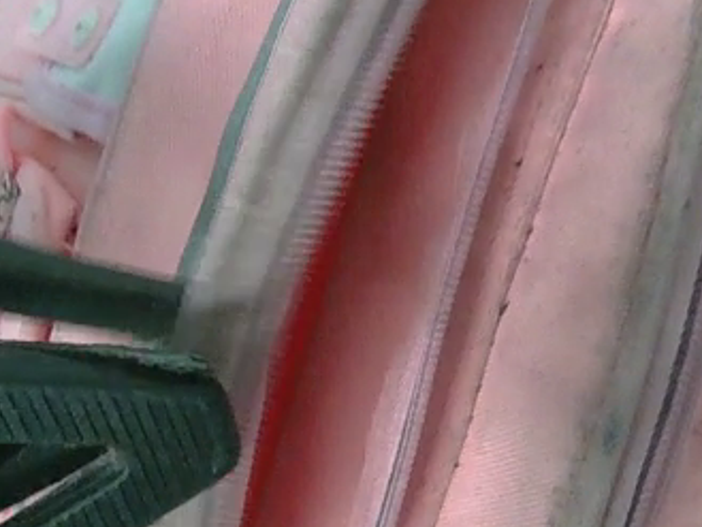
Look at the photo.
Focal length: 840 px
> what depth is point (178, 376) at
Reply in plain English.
Close to 12.0 cm.
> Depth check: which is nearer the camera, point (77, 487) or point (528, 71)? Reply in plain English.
Going with point (77, 487).
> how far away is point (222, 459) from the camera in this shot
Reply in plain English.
Approximately 12.1 cm.
